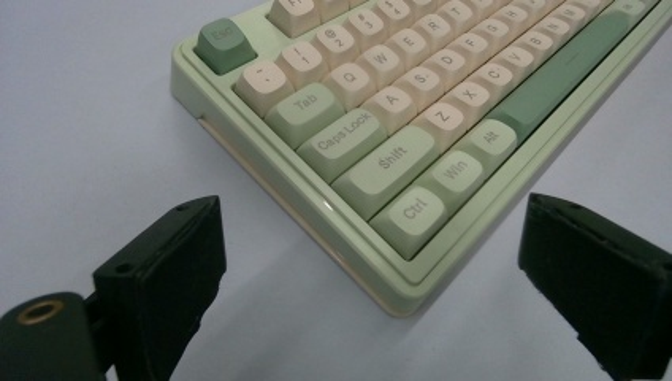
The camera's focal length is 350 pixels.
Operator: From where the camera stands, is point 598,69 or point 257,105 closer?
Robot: point 257,105
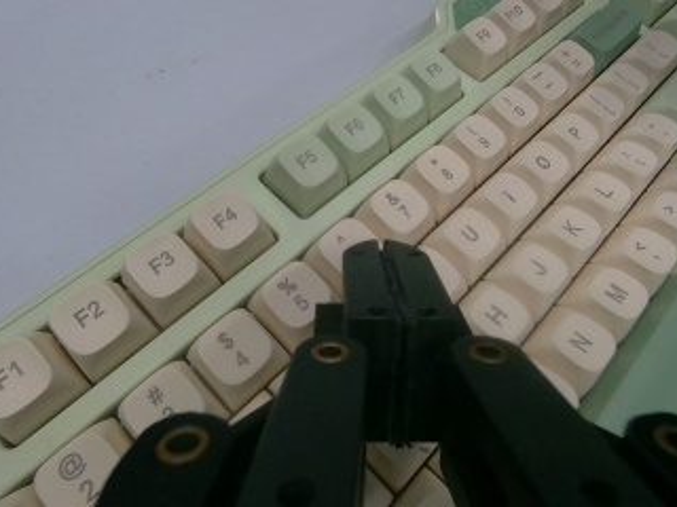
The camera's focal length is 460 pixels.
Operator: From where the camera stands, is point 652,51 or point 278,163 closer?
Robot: point 278,163
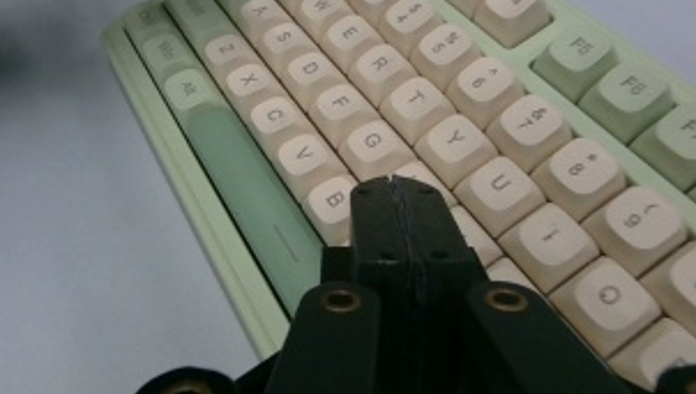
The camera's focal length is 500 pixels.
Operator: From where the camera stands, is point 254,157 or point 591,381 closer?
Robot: point 591,381
